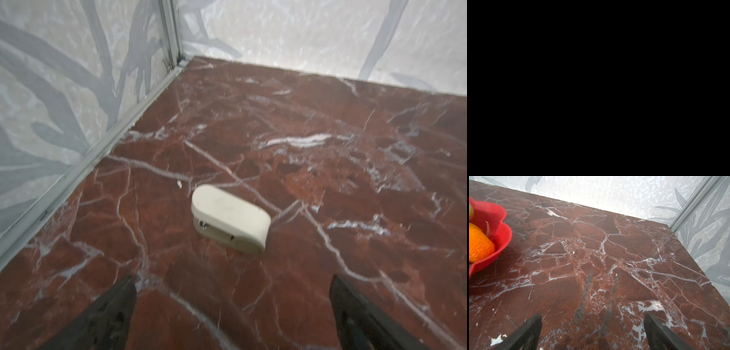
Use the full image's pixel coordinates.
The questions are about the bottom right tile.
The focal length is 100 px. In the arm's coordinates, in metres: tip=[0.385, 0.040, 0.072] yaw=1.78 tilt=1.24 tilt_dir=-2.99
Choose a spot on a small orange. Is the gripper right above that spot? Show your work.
Small orange: pixel (471, 244)
Spot straight below the gripper: (582, 333)
Gap right in the picture ≈ -0.163 m
Gap up in the picture ≈ 0.085 m
Picture right, in the arm's axes = (cos(yaw), sin(yaw)) = (cos(1.78), sin(1.78)) = (-0.208, 0.978)
Picture up, in the arm's axes = (-sin(yaw), cos(yaw)) = (-0.978, -0.208)
Move = gap right × picture right + gap up × picture up = -0.163 × (-0.208, 0.978) + 0.085 × (-0.978, -0.208) = (-0.049, -0.177) m
Goal = tip + move = (0.385, 0.040) + (-0.049, -0.177) = (0.336, -0.137) m
Length of the move = √((-0.049)² + (-0.177)²) = 0.184 m
Lined up (within 0.02 m)? 0.184 ≥ 0.02, so no
